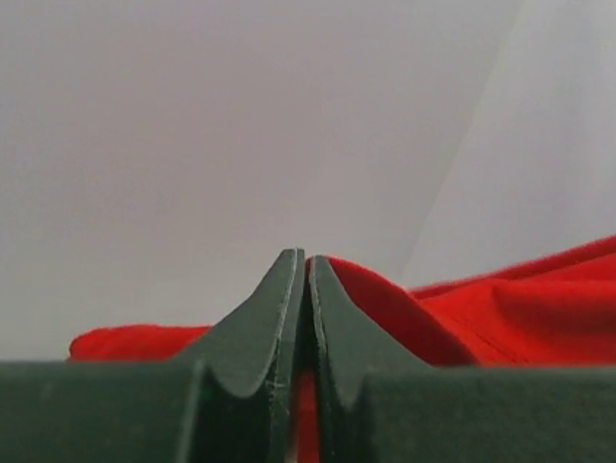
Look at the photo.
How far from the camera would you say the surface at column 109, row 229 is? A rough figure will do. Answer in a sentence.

Relative to the camera, the surface at column 109, row 229 sits at a depth of 74 cm.

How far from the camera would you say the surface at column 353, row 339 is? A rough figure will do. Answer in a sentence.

Relative to the camera, the surface at column 353, row 339 sits at a depth of 9 cm.

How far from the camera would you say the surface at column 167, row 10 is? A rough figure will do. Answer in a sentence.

Relative to the camera, the surface at column 167, row 10 sits at a depth of 63 cm.

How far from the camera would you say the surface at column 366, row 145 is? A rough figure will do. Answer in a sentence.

Relative to the camera, the surface at column 366, row 145 sits at a depth of 89 cm.

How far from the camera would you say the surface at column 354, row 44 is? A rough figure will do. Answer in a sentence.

Relative to the camera, the surface at column 354, row 44 sits at a depth of 78 cm.

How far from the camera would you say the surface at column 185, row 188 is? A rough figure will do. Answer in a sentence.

Relative to the camera, the surface at column 185, row 188 sits at a depth of 76 cm.

